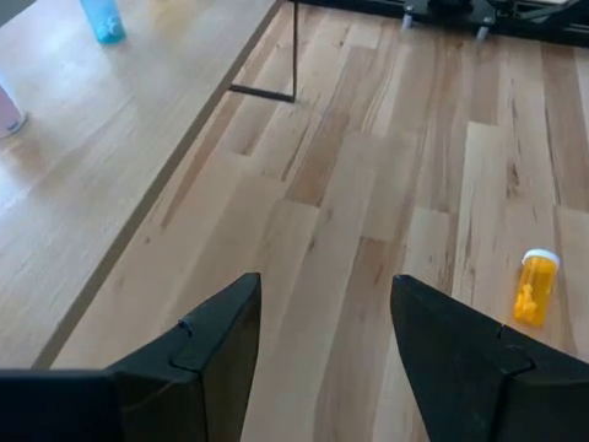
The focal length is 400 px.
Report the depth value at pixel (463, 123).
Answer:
18.2 in
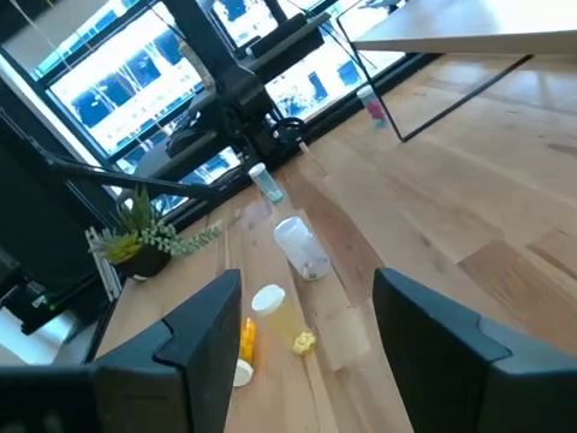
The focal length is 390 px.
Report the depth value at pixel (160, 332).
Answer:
2.7 in
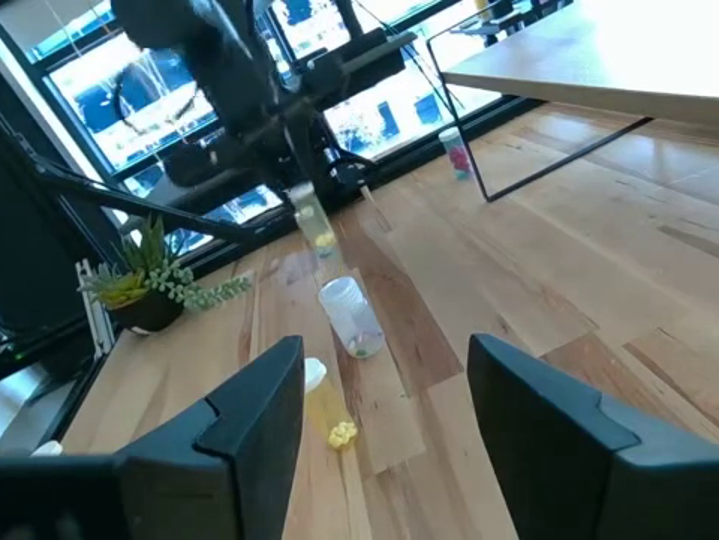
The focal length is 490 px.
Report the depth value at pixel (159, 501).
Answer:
1.6 in
